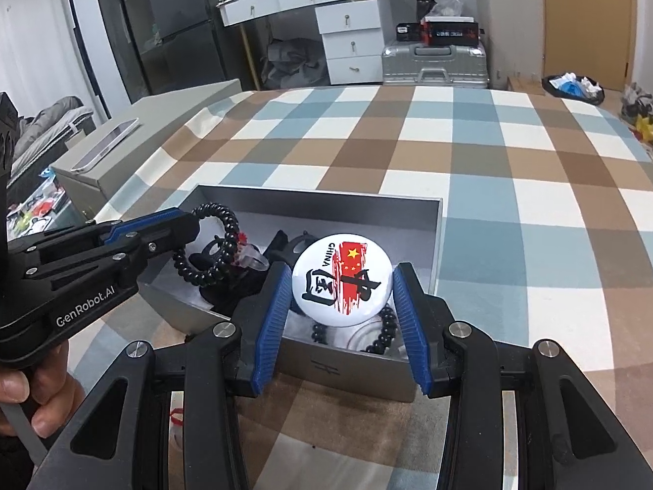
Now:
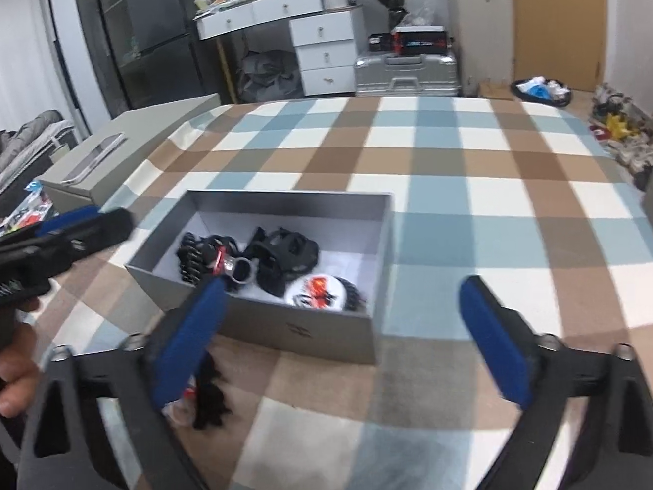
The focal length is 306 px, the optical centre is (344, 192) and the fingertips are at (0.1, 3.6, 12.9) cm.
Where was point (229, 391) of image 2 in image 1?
[241, 423]
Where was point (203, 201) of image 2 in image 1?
[217, 197]
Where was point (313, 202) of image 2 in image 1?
[347, 205]
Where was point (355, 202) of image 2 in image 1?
[400, 207]
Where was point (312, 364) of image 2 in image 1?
[340, 400]
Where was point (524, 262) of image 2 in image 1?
[577, 281]
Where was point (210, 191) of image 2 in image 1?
[227, 187]
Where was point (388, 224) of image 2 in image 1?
[438, 234]
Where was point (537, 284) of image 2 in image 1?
[591, 307]
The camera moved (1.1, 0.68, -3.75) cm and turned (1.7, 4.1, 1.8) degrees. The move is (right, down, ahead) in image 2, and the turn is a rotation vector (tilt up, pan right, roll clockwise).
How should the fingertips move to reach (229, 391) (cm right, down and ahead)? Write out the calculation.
Same point in image 1: (241, 423)
Lens distortion: too large to triangulate
Depth by eye ≈ 16.2 cm
Right of the camera ≈ -7.7 cm
Down from the camera ≈ 13.3 cm
From the fingertips = (right, down, depth) − fingertips = (-7.7, 13.3, 16.2) − (0.1, 3.6, 12.9) = (-7.8, 9.7, 3.3) cm
Would closing now pinch that exact spot? no
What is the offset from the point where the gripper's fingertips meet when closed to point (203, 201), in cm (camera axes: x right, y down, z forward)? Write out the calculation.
Same point in image 1: (217, 197)
Lens distortion: too large to triangulate
Depth by eye ≈ 25.5 cm
Right of the camera ≈ -12.7 cm
Down from the camera ≈ 0.8 cm
From the fingertips = (right, down, depth) − fingertips = (-12.7, 0.8, 25.5) − (0.1, 3.6, 12.9) = (-12.8, -2.8, 12.6) cm
Would closing now pinch that exact spot? no
